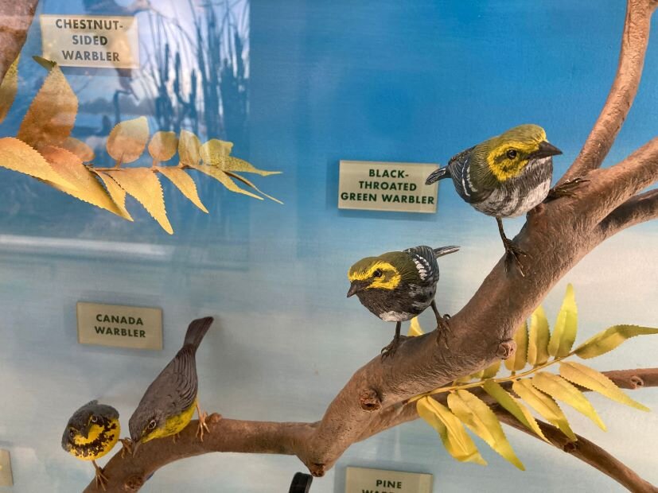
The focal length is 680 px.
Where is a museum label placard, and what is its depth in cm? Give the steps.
Pixel: (91, 40)
Endpoints: (41, 36), (138, 45)
Apparent span = sqrt((138 - 41)^2 + (45 - 36)^2) = 97 px
Actual span ≈ 8.1 cm
Distance = focal length * actual span / apparent span = 680 * 8.1 / 97 = 56.8 cm
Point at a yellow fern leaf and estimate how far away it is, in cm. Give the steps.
Pixel: (597, 383)
Endpoints: (560, 364), (649, 410)
Apparent span = sqrt((649 - 560)^2 + (410 - 364)^2) = 100 px
Actual span ≈ 7.3 cm
Distance = focal length * actual span / apparent span = 680 * 7.3 / 100 = 49.6 cm
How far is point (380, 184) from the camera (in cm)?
57.4
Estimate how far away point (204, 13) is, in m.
0.557
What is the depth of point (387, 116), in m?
0.568
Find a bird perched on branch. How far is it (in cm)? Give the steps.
Pixel: (504, 176)
Endpoints: (476, 208), (544, 132)
Apparent span = sqrt((544 - 476)^2 + (208 - 132)^2) = 102 px
Actual span ≈ 5.6 cm
Distance = focal length * actual span / apparent span = 680 * 5.6 / 102 = 37.3 cm
